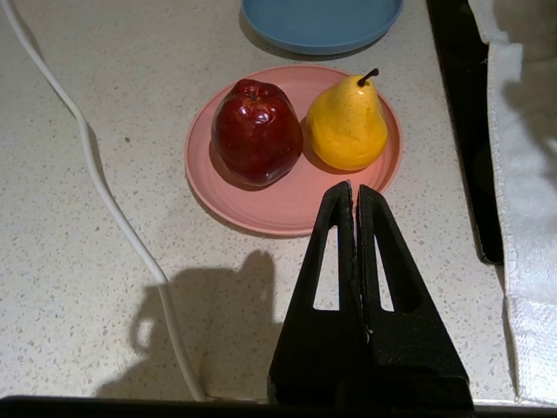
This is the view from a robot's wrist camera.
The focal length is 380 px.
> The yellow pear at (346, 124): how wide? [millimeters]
roughly 68 millimeters
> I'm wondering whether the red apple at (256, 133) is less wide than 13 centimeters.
yes
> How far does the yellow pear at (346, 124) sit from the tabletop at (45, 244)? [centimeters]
roughly 27.8 centimeters
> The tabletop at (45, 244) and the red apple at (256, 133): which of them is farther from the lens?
the tabletop
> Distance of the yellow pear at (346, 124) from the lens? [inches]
roughly 12.3 inches
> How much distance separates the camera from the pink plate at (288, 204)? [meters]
roughly 0.332 meters
